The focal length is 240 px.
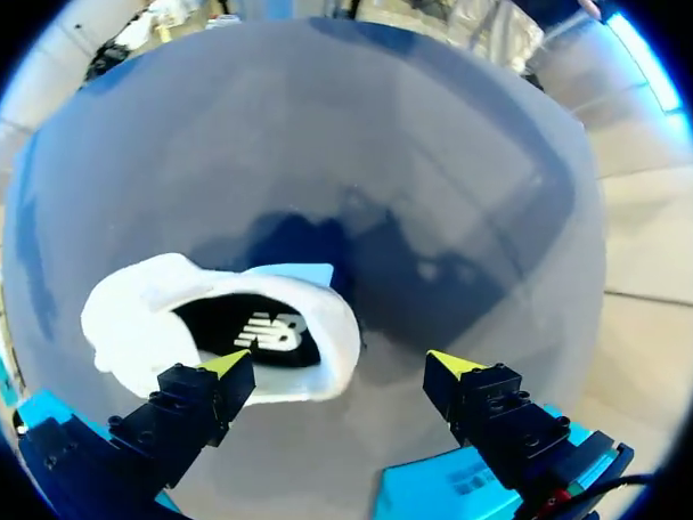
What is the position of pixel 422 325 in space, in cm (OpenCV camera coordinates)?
(8.0, 6.8, 23.8)

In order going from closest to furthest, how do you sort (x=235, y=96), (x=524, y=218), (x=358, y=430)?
1. (x=235, y=96)
2. (x=358, y=430)
3. (x=524, y=218)

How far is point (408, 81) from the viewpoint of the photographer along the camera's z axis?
22.9cm

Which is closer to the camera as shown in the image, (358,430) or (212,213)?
(212,213)

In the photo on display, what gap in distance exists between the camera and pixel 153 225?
190 mm

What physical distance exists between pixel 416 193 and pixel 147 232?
0.287m

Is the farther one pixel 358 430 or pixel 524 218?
pixel 524 218

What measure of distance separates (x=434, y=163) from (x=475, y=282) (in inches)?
5.53

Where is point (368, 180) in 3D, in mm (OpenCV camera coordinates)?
(22, -77, 225)

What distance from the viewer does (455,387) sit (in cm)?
7.7

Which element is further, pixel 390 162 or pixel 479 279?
pixel 479 279

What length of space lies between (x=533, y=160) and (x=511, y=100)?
0.353 ft

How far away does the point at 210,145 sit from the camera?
198 mm

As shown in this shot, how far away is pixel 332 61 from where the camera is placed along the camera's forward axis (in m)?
0.214

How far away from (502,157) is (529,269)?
157 millimetres

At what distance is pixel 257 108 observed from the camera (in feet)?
0.668

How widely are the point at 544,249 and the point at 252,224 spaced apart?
38.7 cm

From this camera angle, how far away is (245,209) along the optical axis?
0.680 ft

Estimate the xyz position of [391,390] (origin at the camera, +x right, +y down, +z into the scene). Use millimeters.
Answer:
(50, 144, 236)

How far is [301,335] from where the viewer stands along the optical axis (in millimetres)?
176

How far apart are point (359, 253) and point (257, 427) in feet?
0.746

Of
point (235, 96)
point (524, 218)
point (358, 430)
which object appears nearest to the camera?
point (235, 96)

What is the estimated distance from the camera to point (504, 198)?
0.833 feet
